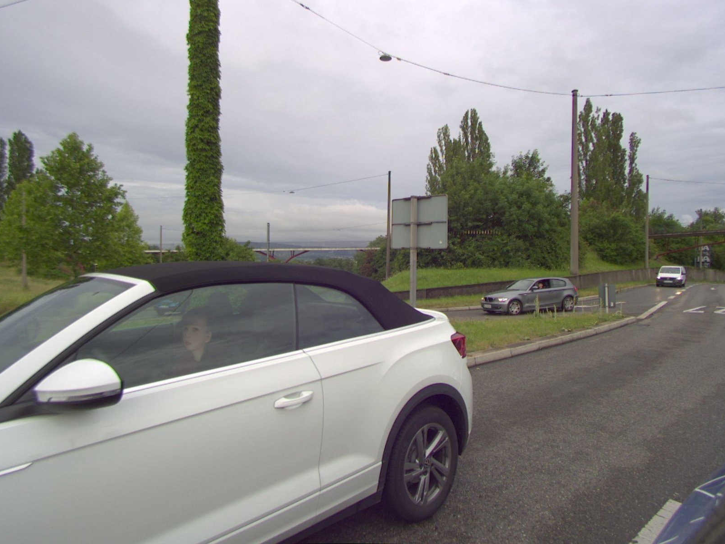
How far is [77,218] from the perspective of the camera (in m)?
27.6

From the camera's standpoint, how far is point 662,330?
38.9ft

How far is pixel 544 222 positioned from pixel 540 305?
15.9 m

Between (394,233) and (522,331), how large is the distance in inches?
212

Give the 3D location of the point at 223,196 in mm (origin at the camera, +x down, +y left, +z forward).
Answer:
(-2325, 4438, 14181)

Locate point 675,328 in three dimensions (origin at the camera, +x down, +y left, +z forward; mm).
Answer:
(1456, -8358, 12315)

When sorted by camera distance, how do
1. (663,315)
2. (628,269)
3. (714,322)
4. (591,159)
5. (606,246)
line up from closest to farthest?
1. (714,322)
2. (663,315)
3. (628,269)
4. (606,246)
5. (591,159)

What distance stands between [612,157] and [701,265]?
897 inches

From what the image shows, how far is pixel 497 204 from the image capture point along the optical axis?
32.9 meters

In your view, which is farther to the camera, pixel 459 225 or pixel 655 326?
pixel 459 225

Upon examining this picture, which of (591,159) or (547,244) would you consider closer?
(547,244)

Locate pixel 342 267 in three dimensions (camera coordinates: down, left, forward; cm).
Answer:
(-3, 13, 281)

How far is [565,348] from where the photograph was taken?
8.79 m

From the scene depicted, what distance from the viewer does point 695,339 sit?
10.2m

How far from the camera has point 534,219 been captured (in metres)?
31.9

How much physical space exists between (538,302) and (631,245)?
36548 millimetres

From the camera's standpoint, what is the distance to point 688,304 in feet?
66.7

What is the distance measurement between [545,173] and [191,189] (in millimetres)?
30198

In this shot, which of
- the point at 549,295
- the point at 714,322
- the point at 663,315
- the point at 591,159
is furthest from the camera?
the point at 591,159

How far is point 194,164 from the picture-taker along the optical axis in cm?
1345

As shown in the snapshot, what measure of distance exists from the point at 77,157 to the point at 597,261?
42.7 meters

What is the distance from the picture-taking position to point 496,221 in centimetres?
3894

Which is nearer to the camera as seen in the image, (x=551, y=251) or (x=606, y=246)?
(x=551, y=251)
